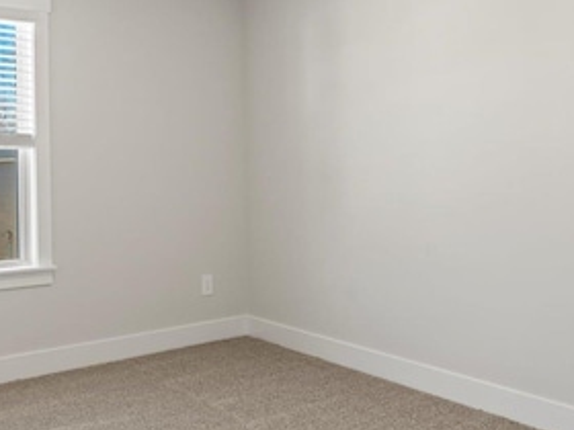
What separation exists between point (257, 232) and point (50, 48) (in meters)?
1.81

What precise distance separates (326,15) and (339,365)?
202 cm

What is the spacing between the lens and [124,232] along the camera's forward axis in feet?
13.2

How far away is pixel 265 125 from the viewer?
4444 millimetres

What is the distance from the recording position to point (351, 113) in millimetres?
3869

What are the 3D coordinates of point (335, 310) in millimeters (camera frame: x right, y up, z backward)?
(258, -545, -4062)

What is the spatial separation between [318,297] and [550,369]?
4.62 feet

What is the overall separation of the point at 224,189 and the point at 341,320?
116cm

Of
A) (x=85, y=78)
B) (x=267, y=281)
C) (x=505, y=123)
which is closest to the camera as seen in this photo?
(x=505, y=123)

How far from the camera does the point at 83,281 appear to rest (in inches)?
151

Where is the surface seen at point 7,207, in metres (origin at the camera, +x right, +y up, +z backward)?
(-1.60, 0.04, -3.69)

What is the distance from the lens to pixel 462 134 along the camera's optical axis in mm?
3355

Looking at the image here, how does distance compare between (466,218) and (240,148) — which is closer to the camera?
(466,218)

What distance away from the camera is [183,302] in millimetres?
4327

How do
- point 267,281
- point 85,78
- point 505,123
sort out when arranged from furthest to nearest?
point 267,281 > point 85,78 > point 505,123

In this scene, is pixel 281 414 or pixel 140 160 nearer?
pixel 281 414

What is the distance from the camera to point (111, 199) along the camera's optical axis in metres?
3.95

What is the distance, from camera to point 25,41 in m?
3.58

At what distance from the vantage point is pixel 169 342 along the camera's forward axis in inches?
166

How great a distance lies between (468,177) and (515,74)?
1.68 feet

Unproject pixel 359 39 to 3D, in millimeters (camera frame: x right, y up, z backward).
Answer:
(386, 972, -3790)

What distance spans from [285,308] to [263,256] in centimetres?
38
